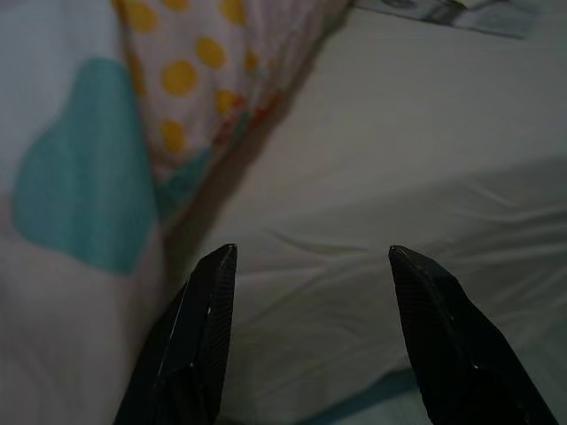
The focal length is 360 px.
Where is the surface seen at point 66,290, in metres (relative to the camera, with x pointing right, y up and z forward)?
(-0.050, -0.019, 0.082)

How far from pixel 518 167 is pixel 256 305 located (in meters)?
0.19

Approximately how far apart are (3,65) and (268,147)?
151 mm

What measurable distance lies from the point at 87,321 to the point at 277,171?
0.15 metres

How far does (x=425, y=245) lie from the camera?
22.0 centimetres

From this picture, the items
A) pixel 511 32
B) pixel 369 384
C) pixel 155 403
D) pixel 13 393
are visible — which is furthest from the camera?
pixel 511 32

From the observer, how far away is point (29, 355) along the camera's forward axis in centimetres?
8.3

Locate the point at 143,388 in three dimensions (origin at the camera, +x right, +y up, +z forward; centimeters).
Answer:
(-2.5, -3.3, 6.5)

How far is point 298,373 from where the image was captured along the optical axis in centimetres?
25.3

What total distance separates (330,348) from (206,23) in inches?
8.29

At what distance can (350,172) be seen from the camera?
0.740 ft

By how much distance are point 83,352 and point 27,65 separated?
0.08 metres

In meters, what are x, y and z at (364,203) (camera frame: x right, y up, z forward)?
(0.047, 0.003, 0.210)

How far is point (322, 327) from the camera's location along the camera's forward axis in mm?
230

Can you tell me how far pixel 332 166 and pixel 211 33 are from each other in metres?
0.11

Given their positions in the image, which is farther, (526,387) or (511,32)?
(511,32)

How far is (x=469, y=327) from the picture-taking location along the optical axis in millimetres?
75

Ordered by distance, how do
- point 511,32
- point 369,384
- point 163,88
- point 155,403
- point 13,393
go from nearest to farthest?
1. point 155,403
2. point 13,393
3. point 163,88
4. point 369,384
5. point 511,32

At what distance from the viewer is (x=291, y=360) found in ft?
0.79

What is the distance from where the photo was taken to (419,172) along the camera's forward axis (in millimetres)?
227

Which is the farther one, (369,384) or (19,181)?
(369,384)

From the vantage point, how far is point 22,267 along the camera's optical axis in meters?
0.09

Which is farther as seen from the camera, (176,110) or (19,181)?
(176,110)
